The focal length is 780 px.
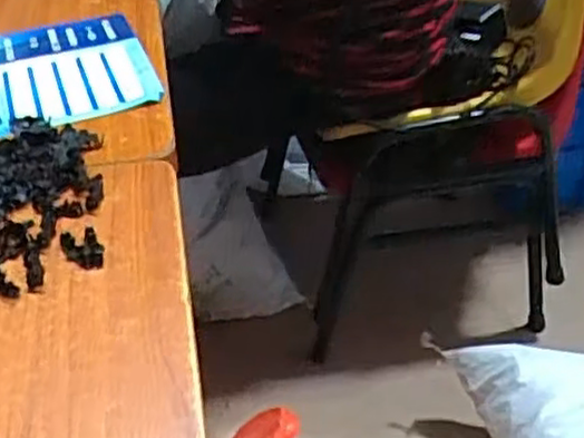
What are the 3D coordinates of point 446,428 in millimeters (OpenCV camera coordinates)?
(202, 280, 1113)

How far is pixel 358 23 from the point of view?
0.874 meters

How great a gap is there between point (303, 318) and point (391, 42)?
496 millimetres

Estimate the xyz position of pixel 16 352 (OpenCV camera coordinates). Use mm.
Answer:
(-159, 78, 438)

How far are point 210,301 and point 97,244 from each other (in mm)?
709

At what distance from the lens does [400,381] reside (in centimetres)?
116.7

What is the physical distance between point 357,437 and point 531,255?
1.198 ft

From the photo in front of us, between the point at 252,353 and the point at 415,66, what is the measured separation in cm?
49.2

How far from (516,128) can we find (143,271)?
690mm

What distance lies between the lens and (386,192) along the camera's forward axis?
103.6cm

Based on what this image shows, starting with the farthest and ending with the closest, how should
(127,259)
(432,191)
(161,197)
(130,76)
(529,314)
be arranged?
1. (529,314)
2. (432,191)
3. (130,76)
4. (161,197)
5. (127,259)

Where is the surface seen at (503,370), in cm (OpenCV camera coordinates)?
(25.0, 18.1, 100.7)

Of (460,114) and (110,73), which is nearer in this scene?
(110,73)

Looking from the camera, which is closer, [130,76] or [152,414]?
[152,414]

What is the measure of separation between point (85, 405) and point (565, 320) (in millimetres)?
1187

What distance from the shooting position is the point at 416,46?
957 millimetres

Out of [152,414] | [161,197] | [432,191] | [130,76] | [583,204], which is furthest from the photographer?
[583,204]

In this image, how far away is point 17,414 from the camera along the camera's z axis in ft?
1.324

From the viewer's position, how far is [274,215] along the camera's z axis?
61.48 inches

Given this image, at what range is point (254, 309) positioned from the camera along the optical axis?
48.91 inches

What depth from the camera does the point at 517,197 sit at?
3.670 ft

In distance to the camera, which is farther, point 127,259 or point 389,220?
point 389,220

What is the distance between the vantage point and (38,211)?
1.737ft
